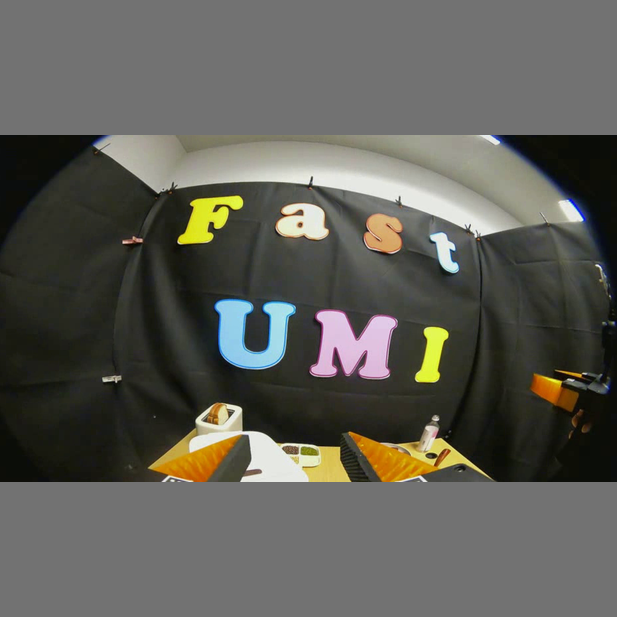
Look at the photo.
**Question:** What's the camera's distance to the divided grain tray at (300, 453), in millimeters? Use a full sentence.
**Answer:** The estimated depth of the divided grain tray at (300, 453) from the camera is 619 millimeters.

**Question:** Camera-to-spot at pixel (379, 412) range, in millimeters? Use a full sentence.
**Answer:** The depth at the spot at pixel (379, 412) is 788 millimeters.

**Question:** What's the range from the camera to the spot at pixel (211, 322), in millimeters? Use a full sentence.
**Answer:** The estimated depth of the spot at pixel (211, 322) from the camera is 818 millimeters.

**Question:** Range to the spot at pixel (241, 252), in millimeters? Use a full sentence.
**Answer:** Measured from the camera, the spot at pixel (241, 252) is 884 millimeters away.

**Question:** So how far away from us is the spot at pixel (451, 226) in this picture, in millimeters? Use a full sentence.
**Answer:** The distance from the camera to the spot at pixel (451, 226) is 960 millimeters.

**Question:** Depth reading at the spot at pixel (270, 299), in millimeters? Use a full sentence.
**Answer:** Along the camera's viewing axis, the spot at pixel (270, 299) is 858 millimeters out.

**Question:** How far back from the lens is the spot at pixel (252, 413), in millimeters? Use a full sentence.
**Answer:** The estimated depth of the spot at pixel (252, 413) from the camera is 763 millimeters.

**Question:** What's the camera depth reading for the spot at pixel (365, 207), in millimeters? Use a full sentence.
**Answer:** The range from the camera to the spot at pixel (365, 207) is 963 millimeters.

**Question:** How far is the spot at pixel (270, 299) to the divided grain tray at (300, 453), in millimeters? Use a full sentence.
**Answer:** The 3D distance between the spot at pixel (270, 299) and the divided grain tray at (300, 453) comes to 710 millimeters.

